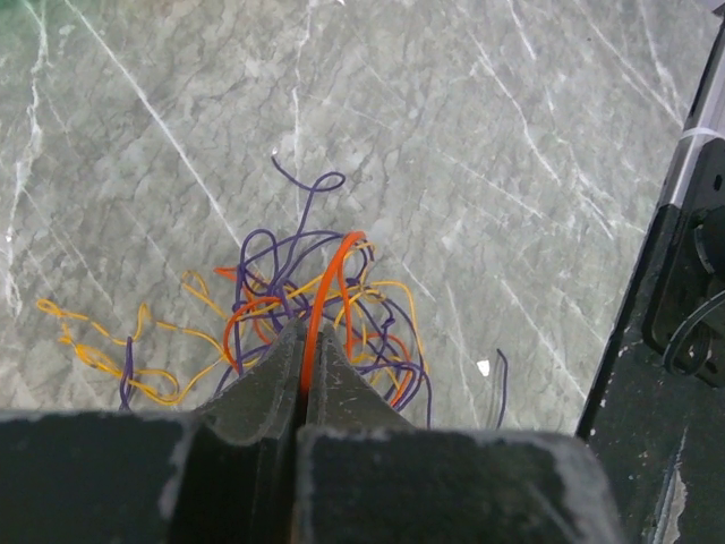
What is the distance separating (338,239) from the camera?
29.2 centimetres

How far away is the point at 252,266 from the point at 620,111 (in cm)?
32.1

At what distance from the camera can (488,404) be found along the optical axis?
29.6 centimetres

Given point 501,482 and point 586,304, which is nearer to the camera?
point 501,482

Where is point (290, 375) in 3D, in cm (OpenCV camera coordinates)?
(-1.5, 2.1, 9.9)

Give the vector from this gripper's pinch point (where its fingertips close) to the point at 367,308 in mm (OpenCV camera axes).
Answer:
(17, 3, 138)

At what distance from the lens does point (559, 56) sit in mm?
393

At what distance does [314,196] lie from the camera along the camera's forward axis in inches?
11.58

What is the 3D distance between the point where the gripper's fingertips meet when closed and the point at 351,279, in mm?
138

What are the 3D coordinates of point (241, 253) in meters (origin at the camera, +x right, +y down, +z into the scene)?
(-0.068, -0.010, 0.271)

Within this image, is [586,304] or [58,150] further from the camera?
[586,304]

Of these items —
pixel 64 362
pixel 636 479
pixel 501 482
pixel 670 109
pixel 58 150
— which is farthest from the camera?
pixel 670 109

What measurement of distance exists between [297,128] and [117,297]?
0.476 feet

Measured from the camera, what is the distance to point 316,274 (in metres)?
0.282

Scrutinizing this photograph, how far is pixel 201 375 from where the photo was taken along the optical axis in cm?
24.7

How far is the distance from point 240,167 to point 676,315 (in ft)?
1.020

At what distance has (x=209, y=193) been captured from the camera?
0.273 meters

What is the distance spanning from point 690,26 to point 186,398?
1.733ft

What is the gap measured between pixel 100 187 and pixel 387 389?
0.193 metres

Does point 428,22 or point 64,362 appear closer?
point 64,362

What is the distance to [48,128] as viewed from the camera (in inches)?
9.97

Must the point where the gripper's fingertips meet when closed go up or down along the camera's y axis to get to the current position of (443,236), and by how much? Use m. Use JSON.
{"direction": "up", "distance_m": 0.041}

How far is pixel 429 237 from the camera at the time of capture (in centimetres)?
31.2

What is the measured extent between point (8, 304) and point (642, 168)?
0.433 m

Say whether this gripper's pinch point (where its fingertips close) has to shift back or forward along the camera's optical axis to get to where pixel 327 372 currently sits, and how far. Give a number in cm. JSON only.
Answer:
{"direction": "back", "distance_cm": 4.8}

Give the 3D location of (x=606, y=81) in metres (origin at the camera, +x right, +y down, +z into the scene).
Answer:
(0.196, -0.154, 0.403)

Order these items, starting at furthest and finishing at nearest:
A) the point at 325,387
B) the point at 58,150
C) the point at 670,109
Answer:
the point at 670,109, the point at 58,150, the point at 325,387
